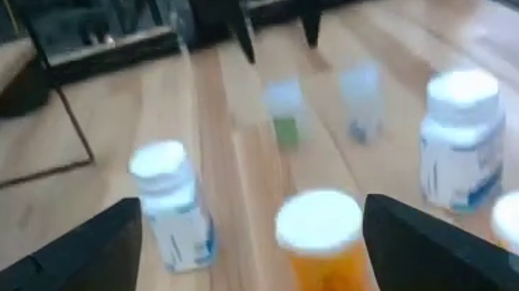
which direction does the orange bottle at x=319, y=217 need to be dragged to reach the white bottle at x=463, y=125, right or left?

right

Judging by the image, which way, down or up, should the white bottle at x=463, y=125 go to reach the orange bottle at x=319, y=217?

down

